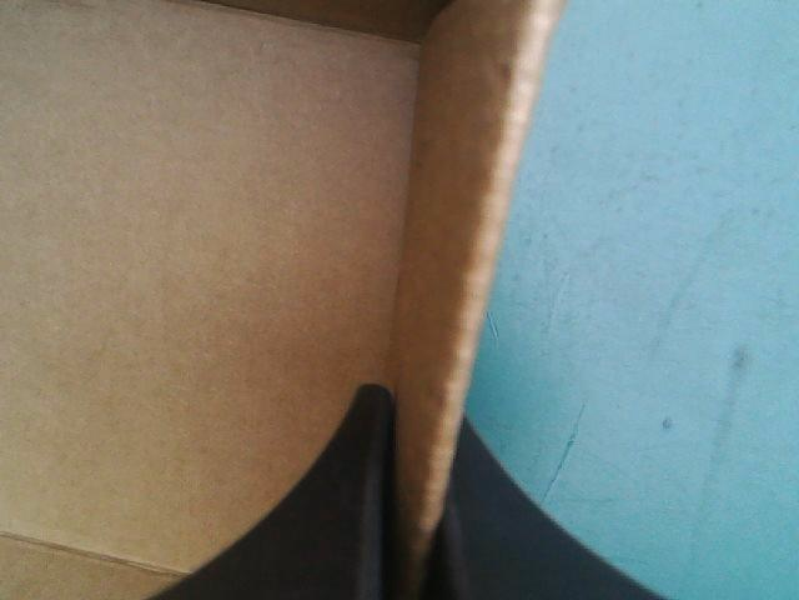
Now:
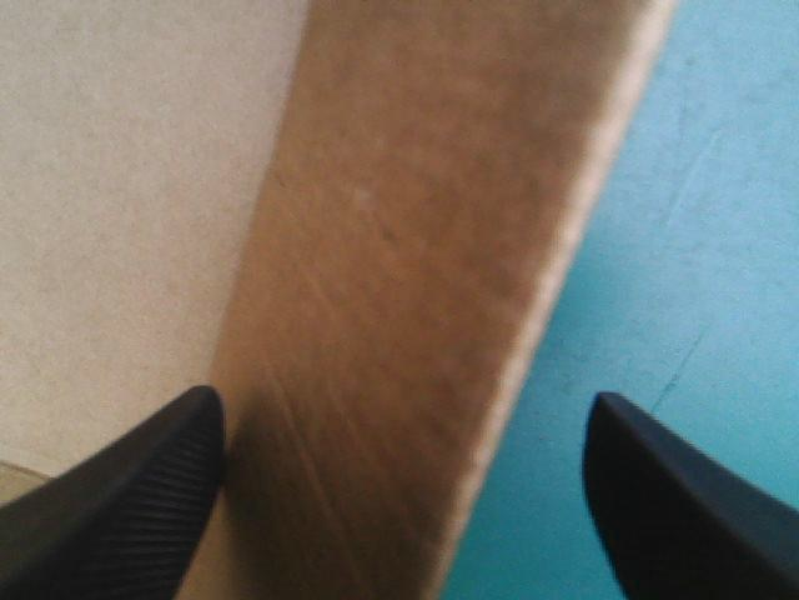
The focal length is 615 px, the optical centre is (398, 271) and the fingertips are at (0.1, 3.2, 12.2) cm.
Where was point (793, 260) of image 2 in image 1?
[630, 350]
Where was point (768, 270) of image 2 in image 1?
[616, 357]
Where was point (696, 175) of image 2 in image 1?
[560, 301]
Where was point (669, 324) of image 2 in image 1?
[562, 398]
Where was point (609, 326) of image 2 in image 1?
[524, 403]
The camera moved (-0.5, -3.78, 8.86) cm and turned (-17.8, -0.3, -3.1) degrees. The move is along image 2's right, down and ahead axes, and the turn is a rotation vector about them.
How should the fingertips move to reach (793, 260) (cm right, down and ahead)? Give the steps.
In image 1: (630, 350)
Lens distortion: small
Without the rotation = (630, 350) rotated by (17.8, 0.3, 3.1) degrees = (636, 170)
Shift in x = 636 - 793 = -157 px
Pixels from centre = 636 - 398 = 238 px
Depth = (focal length * move right - pixels from centre * move ahead) / shift = (615 * (-0.5) - 238 * 8.86) / (-157) = (-307.5 - 2108.68) / (-157) = -2416.18 / (-157) = 15.4 cm
Right of the camera = (x - centre x) * depth / focal length = (793 - 398) * 15.4 / 615 = 9.9 cm
Down from the camera = (y - centre y) * depth / focal length = (260 - 271) * 15.4 / 615 = -0.3 cm
Offset = (right, down, depth) - fingertips = (9.9, -0.3, 15.4) - (0.1, 3.2, 12.2) = (9.8, -3.5, 3.2) cm
Between the fingers? no
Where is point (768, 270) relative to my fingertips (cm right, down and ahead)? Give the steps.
In image 1: (616, 357)
Lens distortion: small
Without the rotation = (616, 357) rotated by (17.8, 0.3, 3.1) degrees = (620, 176)
Shift in x = 620 - 768 = -148 px
Pixels from centre = 620 - 398 = 222 px
Depth = (focal length * move right - pixels from centre * move ahead) / shift = (615 * (-0.5) - 222 * 8.86) / (-148) = (-307.5 - 1966.92) / (-148) = -2274.42 / (-148) = 15.4 cm
Right of the camera = (x - centre x) * depth / focal length = (768 - 398) * 15.4 / 615 = 9.3 cm
Down from the camera = (y - centre y) * depth / focal length = (270 - 271) * 15.4 / 615 = 0.0 cm
Offset = (right, down, depth) - fingertips = (9.3, 0.0, 15.4) - (0.1, 3.2, 12.2) = (9.2, -3.2, 3.2) cm
Between the fingers? no
